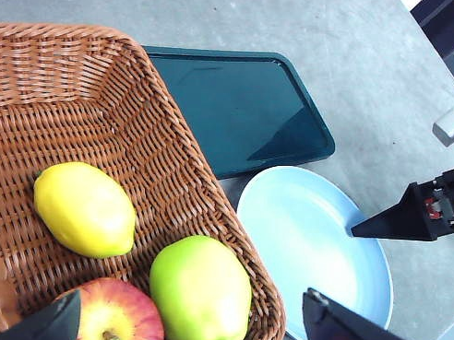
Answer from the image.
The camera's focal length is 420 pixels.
**Question:** With pixel x increasing to the right, is the image centre's x minus the lemon's x-coordinate negative or positive?
**Answer:** Positive

**Question:** Hit the red apple at (x=113, y=339) from its right side, as seen in the image: would it move toward the picture's middle?
**Answer:** No

**Question:** In the horizontal range covered by the red apple at (x=113, y=339) and the green apple at (x=200, y=292), is the red apple at (x=113, y=339) at the left or right end?
**Answer:** Left

**Question:** Which way, right or left in the camera's view, would the lemon move if kicked on the side turned toward the green apple at (x=200, y=292)?
**Answer:** Left

